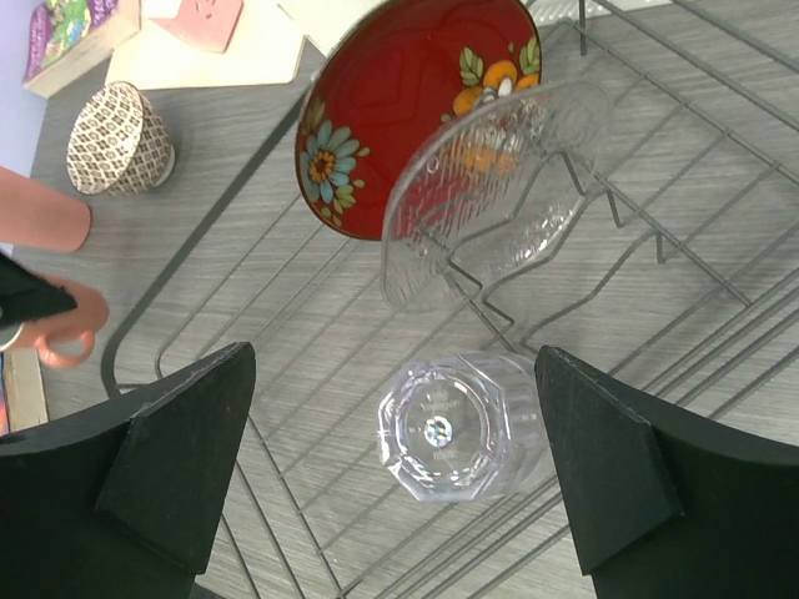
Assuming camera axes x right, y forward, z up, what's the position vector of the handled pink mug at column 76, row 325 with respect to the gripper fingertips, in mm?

(-282, 276, -5)

